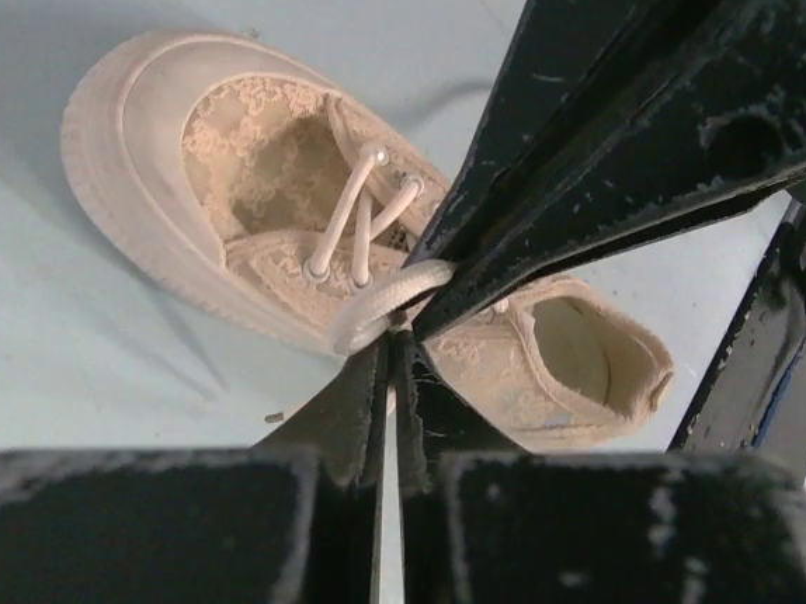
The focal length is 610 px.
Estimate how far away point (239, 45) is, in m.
0.202
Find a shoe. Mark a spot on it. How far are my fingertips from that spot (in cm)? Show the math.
Where the fingertips would meet: at (393, 340), depth ≈ 14.9 cm
Shoe: at (222, 151), depth ≈ 19.9 cm
Forward = object depth − fingertip depth = 19.9 − 14.9 = 5.0 cm
Right of the fingertips ≈ -5.7 cm
Down from the fingertips ≈ -5.6 cm
Total distance = √(forward² + right² + down²) = √(5.0² + (-5.7)² + (-5.6)²) = 9.4 cm
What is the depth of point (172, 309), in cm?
22.7
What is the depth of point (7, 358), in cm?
19.9
